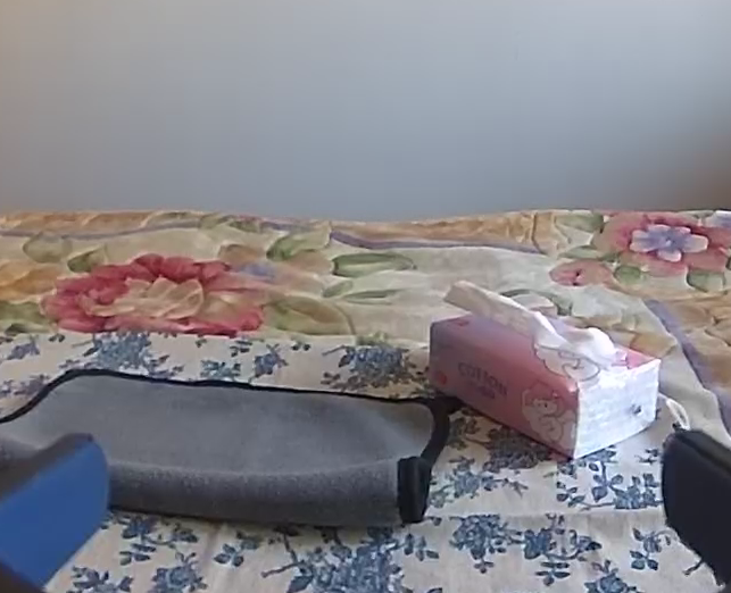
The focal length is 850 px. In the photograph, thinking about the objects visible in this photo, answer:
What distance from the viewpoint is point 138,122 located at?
186.8 centimetres

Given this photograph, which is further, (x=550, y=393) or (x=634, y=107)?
(x=634, y=107)

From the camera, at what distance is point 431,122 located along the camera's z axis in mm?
1807

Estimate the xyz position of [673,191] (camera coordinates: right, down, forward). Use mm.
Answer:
(691, -231, 1795)

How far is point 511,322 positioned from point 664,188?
138.0 centimetres

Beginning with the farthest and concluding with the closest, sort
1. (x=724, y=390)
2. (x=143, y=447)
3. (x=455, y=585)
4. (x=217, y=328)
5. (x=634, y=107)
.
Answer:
1. (x=634, y=107)
2. (x=217, y=328)
3. (x=724, y=390)
4. (x=143, y=447)
5. (x=455, y=585)

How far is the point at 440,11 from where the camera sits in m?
1.727

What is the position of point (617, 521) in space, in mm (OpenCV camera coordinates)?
(142, 129, 452)

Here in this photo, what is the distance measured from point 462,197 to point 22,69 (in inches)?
42.80

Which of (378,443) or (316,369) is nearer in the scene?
(378,443)

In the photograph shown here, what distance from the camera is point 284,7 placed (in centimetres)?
175.6

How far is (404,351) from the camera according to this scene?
27.62 inches

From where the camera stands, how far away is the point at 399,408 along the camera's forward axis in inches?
23.34

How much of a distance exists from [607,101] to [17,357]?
1.429m

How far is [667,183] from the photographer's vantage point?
1.791m

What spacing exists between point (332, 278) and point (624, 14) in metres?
1.090

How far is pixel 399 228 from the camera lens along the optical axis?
110.8 cm

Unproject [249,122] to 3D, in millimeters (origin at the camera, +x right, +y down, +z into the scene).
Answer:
(-261, -388, 1845)

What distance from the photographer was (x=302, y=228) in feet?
3.609

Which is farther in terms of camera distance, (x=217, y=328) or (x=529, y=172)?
(x=529, y=172)

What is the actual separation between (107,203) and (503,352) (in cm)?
155.8

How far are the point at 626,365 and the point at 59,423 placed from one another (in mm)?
389

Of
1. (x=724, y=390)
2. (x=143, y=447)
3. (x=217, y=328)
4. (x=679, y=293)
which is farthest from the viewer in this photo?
(x=679, y=293)
